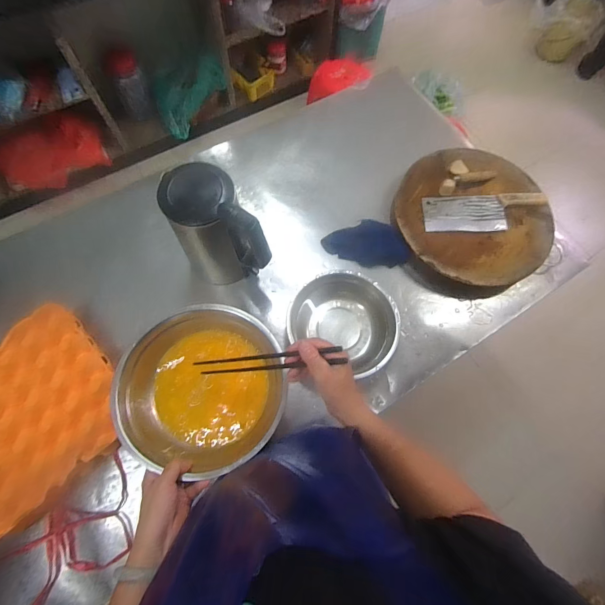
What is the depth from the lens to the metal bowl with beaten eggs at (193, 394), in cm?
56.6
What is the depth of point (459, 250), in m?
0.767
